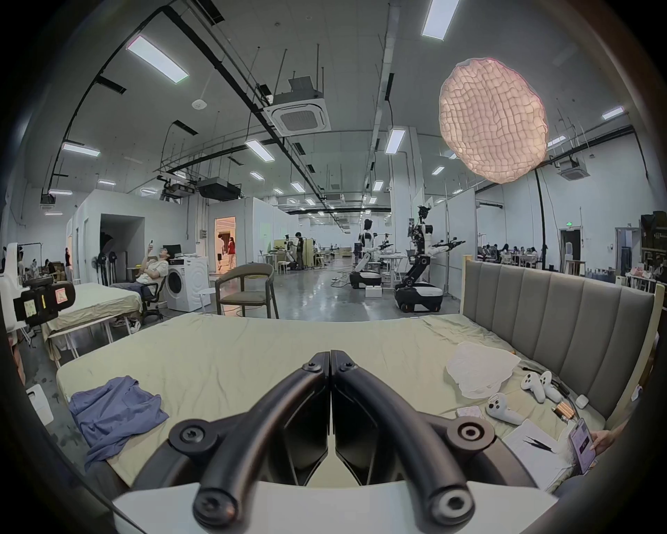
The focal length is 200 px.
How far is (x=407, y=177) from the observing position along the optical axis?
5.84m

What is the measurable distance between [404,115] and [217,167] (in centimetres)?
713.3

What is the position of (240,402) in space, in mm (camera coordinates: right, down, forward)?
(-275, 398, 453)

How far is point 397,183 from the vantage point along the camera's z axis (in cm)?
595.4

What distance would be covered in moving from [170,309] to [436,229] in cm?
523.4

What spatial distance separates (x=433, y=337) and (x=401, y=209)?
5.84 m

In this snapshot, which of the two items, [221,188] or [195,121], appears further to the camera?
[221,188]

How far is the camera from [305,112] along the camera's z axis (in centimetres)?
269.6

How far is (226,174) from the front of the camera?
6674 mm

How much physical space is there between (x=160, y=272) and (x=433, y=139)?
343.32 inches

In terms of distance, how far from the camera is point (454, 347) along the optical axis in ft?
2.36

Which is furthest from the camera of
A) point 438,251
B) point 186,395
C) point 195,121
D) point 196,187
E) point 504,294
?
point 196,187

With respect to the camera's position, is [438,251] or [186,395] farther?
[438,251]

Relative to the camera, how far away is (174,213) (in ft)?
20.09

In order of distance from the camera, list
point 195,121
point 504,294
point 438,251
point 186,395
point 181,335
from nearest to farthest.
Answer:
point 186,395 < point 504,294 < point 181,335 < point 438,251 < point 195,121

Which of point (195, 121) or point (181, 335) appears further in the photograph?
point (195, 121)

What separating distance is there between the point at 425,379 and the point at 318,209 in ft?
26.10

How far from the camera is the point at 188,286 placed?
2488 millimetres

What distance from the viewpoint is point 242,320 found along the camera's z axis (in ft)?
3.80

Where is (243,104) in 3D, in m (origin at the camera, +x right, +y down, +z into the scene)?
(-2.599, -4.693, 4.027)

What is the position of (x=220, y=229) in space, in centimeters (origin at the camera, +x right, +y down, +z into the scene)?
(-467.1, -154.7, 720.3)

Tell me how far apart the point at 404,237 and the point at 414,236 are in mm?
3432

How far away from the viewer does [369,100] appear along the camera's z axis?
4.29 meters
